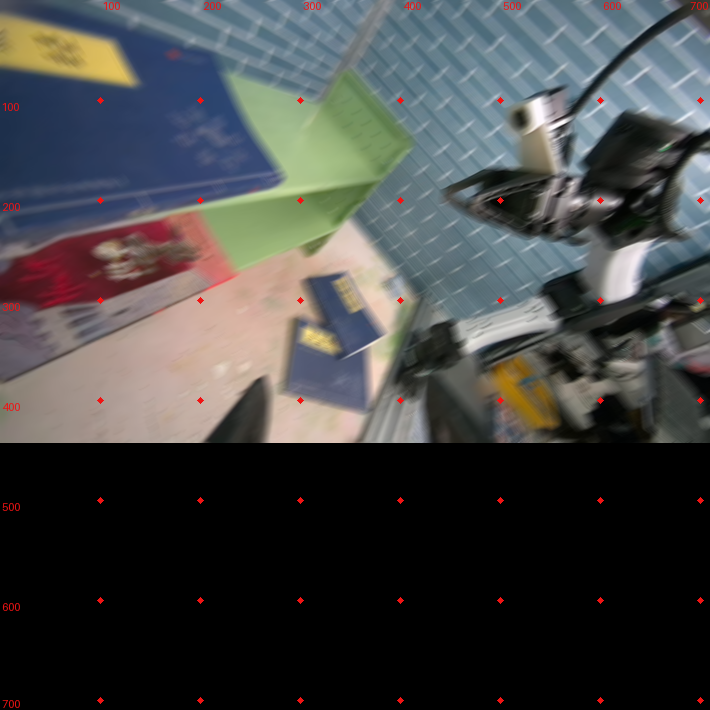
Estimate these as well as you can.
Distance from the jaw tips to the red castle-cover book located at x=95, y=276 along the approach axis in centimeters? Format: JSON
{"value_cm": 14.2}
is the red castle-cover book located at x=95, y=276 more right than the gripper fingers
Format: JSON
{"value": false}
